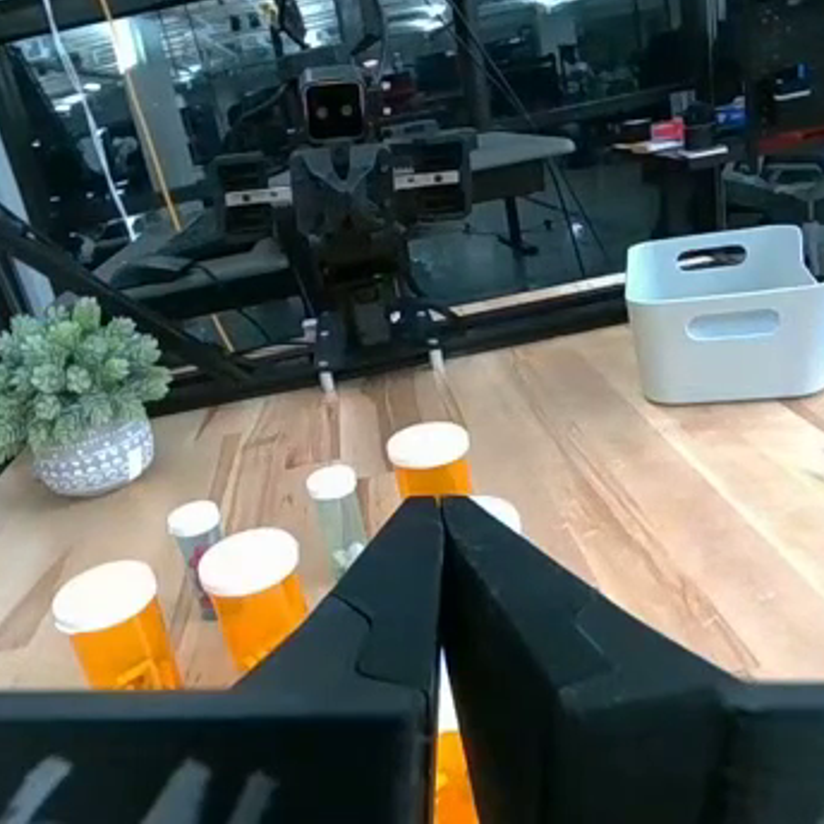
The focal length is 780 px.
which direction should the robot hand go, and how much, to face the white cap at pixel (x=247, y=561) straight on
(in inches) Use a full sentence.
The end effector points straight at the white cap at pixel (x=247, y=561) after shifting 2.7 in to the left and 5.5 in down.
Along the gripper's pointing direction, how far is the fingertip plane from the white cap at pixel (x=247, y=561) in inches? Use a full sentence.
The approach-axis offset between the TCP and the white cap at pixel (x=247, y=561) is 8.2 in.
